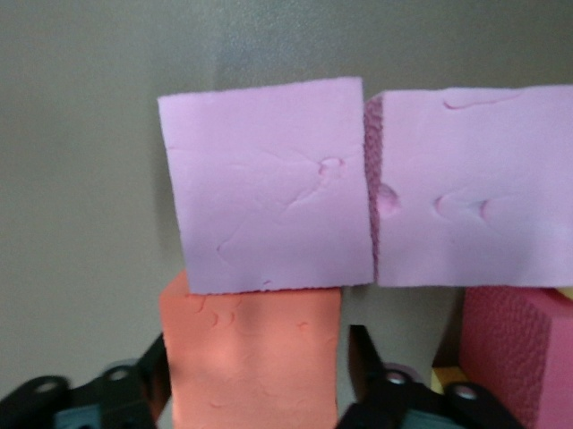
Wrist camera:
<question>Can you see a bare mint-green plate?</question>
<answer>no</answer>
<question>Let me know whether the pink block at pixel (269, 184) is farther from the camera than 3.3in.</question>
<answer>yes</answer>
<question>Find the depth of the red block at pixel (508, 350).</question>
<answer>approx. 5.2in</answer>
